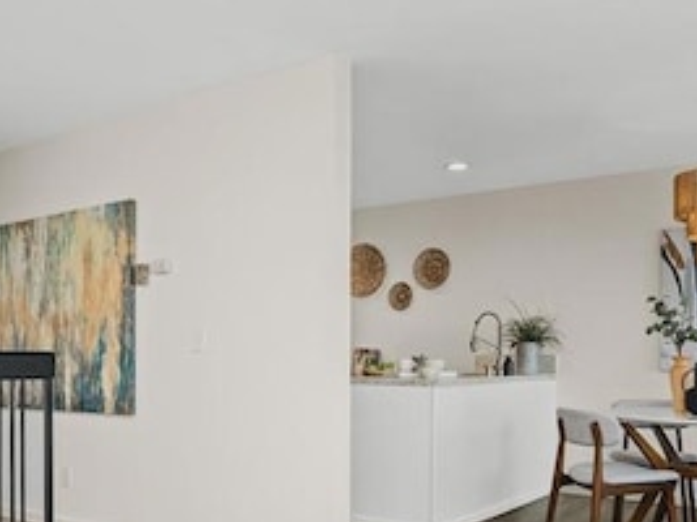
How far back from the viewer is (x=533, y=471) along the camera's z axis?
19.3ft

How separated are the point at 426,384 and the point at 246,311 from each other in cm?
132

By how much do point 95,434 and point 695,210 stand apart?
3452 millimetres

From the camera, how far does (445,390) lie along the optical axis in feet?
15.6

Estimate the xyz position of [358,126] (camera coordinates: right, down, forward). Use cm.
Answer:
(6, -77, 502)

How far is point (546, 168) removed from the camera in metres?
6.04

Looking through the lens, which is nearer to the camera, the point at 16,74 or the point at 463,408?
the point at 16,74

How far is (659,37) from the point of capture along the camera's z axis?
3664mm

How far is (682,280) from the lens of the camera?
5.72 m

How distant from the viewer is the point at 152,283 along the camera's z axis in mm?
4472

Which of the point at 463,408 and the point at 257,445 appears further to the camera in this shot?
the point at 463,408

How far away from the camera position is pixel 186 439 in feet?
13.8

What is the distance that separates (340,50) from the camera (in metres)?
3.79

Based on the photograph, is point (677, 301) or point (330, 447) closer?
point (330, 447)

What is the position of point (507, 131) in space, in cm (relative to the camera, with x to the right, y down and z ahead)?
(95, -75, 509)

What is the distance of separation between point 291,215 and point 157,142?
3.59ft

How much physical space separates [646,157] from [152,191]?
330 cm

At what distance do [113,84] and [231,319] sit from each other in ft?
4.36

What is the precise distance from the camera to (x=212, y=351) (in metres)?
4.14

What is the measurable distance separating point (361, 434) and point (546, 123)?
2.13m

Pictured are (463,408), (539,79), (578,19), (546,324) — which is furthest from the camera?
(546,324)

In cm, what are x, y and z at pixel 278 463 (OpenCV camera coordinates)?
(-34, 98, 381)

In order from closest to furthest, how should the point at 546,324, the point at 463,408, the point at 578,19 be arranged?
the point at 578,19 < the point at 463,408 < the point at 546,324
